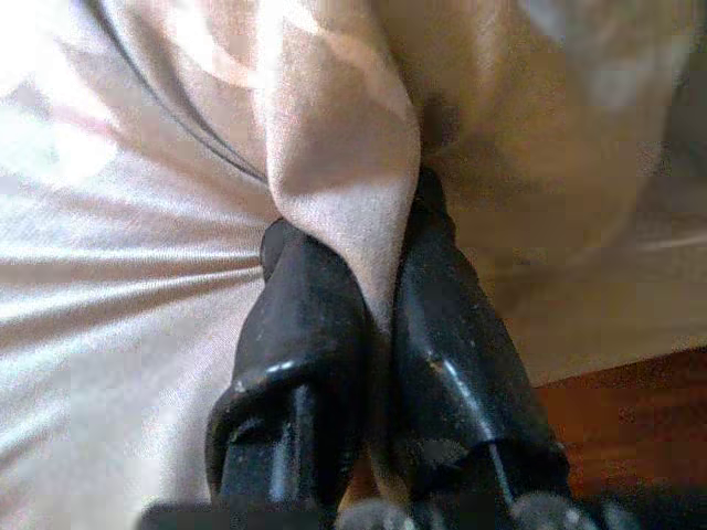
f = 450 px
Query: In the actual world, the spot at pixel [348, 303] is how far from the spot at pixel [103, 404]?
[A] 0.14m [B] 0.28m [C] 0.07m
Result: [C]
Query: Let me know the depth of the spot at pixel [103, 404].
[A] 0.10m [B] 0.05m
Result: [A]
Query: Checking: how far is the spot at pixel [81, 357] from my camera right now?
[A] 0.28m [B] 0.10m [C] 0.17m [D] 0.06m
Result: [B]
Query: Work out how far the spot at pixel [152, 369] is from the camera's viewpoint.
[A] 0.10m [B] 0.06m [C] 0.17m [D] 0.30m
Result: [A]
Query: hey which is further back, the spot at pixel [372, 207] or the spot at pixel [192, 215]
[A] the spot at pixel [372, 207] [B] the spot at pixel [192, 215]
Result: [B]
Query: Estimate depth: the spot at pixel [348, 303].
[A] 0.09m [B] 0.16m [C] 0.26m [D] 0.06m
Result: [D]
